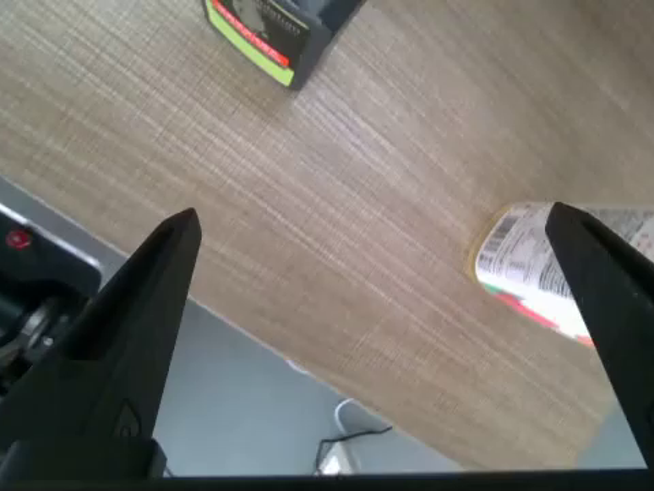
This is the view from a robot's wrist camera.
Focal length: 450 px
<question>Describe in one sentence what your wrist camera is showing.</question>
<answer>Two black gripper fingers are held over a brownish woven-look surface with a labelled container at the right and part of a dark box-like object at the top, while a grey area with some cables shows below.</answer>
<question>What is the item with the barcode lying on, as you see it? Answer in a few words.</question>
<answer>The brownish woven-look surface</answer>
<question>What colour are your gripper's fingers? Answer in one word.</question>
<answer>Black</answer>
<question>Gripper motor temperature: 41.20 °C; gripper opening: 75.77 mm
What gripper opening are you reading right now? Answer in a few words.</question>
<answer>75.77 mm</answer>
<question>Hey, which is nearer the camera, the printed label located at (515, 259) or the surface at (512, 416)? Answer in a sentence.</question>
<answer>The nearer to the camera, of the printed label located at (515, 259) and the surface at (512, 416), is the printed label located at (515, 259).</answer>
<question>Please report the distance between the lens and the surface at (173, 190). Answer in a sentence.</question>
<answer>Relative to the camera, the surface at (173, 190) sits at a depth of 24.1cm.</answer>
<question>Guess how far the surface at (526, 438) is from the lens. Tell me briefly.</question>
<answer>The depth at the surface at (526, 438) is 30.1cm.</answer>
